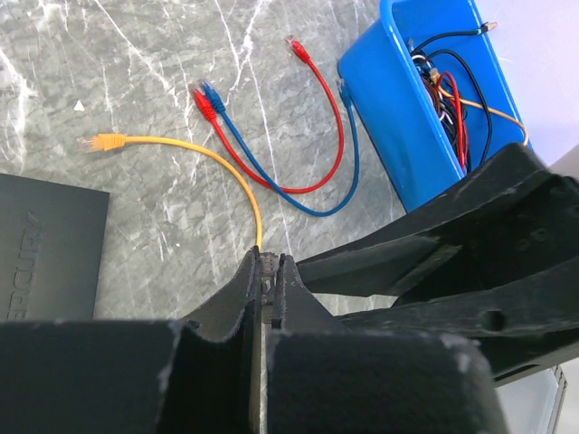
- depth at the surface at (555,306): 11.4 centimetres
- viewer distance to the surface at (518,38): 60.6 centimetres
- less depth (the surface at (412,155) vs the surface at (127,185)): the surface at (127,185)
- depth of the surface at (367,233): 53.9 centimetres
- distance from camera to the surface at (556,75): 59.9 centimetres
- the surface at (287,72) z-depth: 49.4 centimetres
- true distance the surface at (127,185) to the surface at (367,233): 34.4 centimetres
